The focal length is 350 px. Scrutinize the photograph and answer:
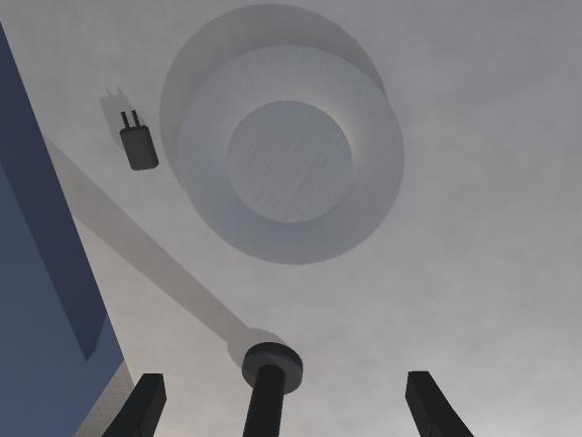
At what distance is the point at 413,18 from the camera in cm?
32.1

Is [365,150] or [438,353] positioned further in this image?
[438,353]

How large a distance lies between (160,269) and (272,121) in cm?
25.9

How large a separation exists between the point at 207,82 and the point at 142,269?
0.276 m

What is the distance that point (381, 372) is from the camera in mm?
521

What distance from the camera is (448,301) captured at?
453 mm

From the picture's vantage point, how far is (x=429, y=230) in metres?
0.413

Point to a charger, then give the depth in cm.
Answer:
[138, 144], 38.6 cm

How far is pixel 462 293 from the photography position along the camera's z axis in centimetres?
44.6

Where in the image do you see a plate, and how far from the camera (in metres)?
(291, 154), 0.386 metres

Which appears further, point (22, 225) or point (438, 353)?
point (22, 225)

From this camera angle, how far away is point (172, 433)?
0.645 metres

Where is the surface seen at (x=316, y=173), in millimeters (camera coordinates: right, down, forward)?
(28, -51, 392)

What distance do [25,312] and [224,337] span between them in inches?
15.71

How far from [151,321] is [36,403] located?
354mm

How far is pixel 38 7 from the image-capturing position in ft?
1.145

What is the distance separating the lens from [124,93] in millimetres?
379

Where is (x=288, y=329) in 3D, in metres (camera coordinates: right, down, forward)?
(-0.003, 0.156, 0.504)

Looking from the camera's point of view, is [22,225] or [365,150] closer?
[365,150]
